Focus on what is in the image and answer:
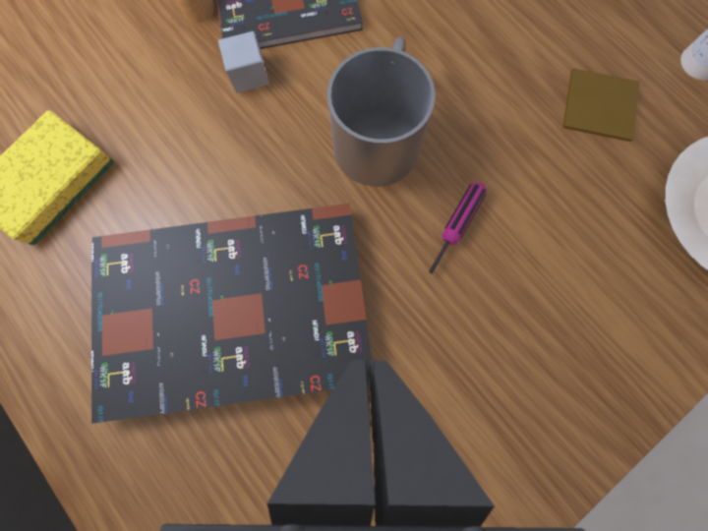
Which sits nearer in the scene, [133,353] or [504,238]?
[133,353]

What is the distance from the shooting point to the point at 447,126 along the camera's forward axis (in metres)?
0.43

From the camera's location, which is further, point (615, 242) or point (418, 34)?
point (418, 34)

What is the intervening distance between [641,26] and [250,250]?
0.49 meters

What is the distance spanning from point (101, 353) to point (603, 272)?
463mm

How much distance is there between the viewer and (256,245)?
1.233ft

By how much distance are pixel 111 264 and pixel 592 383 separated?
449mm

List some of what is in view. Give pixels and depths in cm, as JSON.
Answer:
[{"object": "block", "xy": [244, 62], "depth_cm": 40.2}, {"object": "book", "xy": [224, 312], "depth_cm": 36.3}, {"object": "screwdriver", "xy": [461, 217], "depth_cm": 38.6}, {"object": "mug", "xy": [380, 111], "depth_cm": 42.6}, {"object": "tile", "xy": [601, 104], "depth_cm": 42.5}, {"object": "sponge", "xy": [45, 177], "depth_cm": 38.9}]

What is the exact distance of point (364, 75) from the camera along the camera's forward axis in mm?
373

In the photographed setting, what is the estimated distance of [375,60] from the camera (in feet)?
1.17

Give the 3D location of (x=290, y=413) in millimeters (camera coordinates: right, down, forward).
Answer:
(-57, 132, 367)

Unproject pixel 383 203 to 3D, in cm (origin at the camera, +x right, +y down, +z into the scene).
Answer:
(2.9, -6.2, 40.9)

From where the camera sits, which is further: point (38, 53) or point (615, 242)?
point (38, 53)

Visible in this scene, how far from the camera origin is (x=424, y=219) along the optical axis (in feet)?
1.33

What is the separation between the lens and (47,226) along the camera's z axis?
0.40 m

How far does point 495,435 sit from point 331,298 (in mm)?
187

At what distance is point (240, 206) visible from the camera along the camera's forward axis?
40.9cm

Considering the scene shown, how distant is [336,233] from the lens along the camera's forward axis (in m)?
0.38
